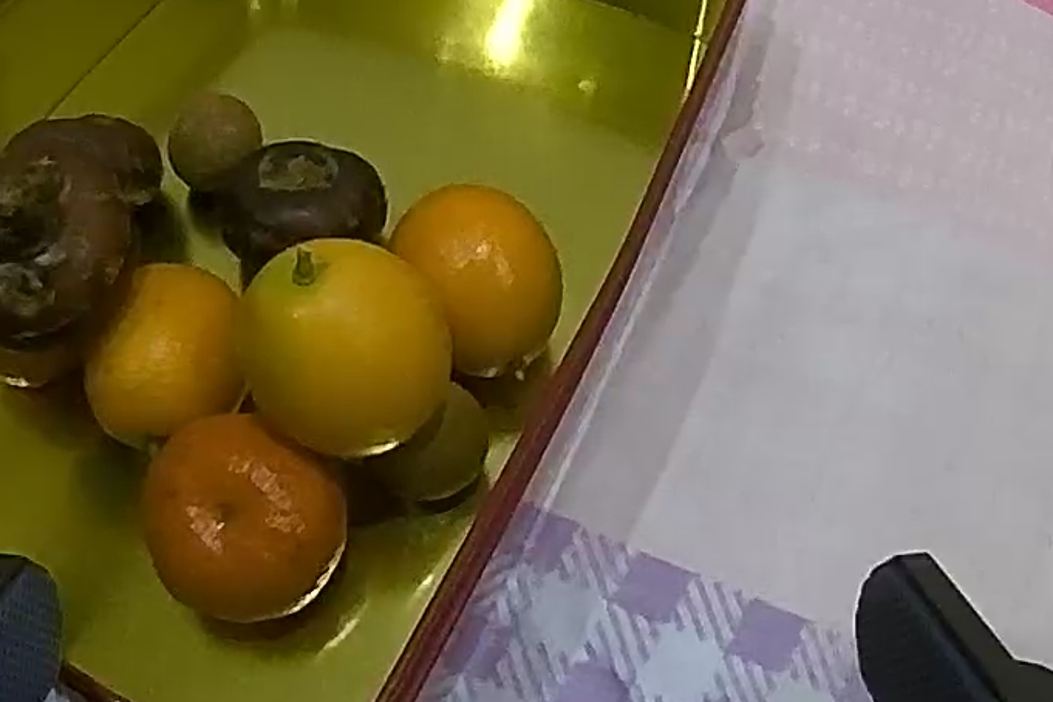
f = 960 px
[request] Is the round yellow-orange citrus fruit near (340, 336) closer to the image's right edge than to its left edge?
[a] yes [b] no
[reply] b
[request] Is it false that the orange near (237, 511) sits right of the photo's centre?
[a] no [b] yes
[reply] b
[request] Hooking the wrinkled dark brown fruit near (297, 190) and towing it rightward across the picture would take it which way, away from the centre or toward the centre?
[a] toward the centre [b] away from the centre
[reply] a
